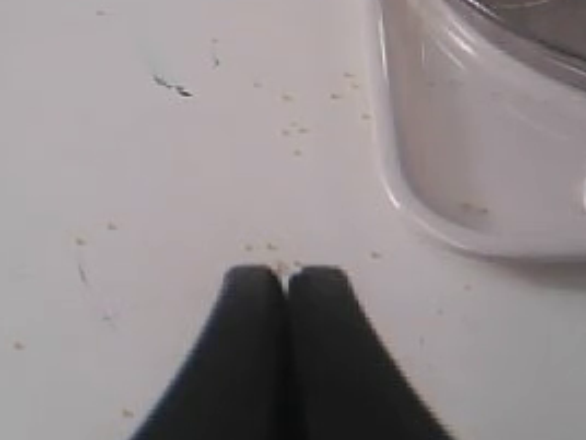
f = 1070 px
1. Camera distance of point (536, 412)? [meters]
0.257
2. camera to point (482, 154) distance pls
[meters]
0.303
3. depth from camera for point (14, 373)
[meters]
0.265
